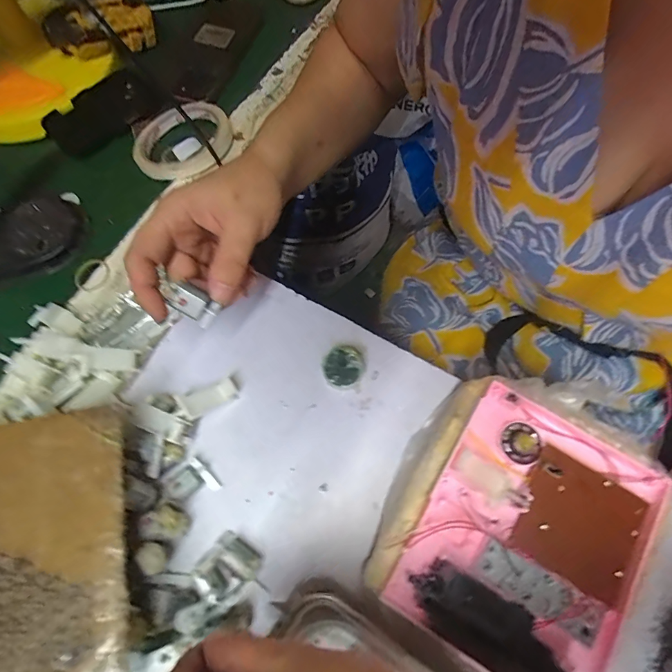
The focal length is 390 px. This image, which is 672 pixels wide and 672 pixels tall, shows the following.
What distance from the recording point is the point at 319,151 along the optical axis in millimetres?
341

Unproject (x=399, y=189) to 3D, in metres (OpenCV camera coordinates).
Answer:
(0.160, -0.366, 0.987)

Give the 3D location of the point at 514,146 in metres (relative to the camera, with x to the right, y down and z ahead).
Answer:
(0.101, -0.107, 0.223)

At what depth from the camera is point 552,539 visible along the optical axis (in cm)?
25.9

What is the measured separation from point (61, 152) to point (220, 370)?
0.971 feet

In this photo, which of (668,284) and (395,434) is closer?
(668,284)

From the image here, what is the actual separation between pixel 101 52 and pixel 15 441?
0.418m

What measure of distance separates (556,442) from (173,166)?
404 millimetres

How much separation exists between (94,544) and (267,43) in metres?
0.549

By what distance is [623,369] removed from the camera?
37.5 cm

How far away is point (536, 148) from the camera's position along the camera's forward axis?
214mm

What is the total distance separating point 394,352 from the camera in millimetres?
333

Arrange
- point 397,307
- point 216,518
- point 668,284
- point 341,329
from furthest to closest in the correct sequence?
point 397,307, point 341,329, point 216,518, point 668,284

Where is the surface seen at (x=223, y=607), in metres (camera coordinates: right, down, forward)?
(-0.077, 0.186, 0.270)

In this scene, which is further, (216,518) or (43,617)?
(216,518)

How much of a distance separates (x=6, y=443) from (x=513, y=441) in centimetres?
33.6

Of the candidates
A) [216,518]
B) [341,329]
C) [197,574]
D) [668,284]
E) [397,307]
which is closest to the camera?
[668,284]

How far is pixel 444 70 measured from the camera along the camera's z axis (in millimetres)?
232

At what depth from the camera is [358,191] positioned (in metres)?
0.682

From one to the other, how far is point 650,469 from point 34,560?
39.3 cm

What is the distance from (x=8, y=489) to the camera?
0.796 ft

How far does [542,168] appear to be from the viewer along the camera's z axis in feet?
0.718
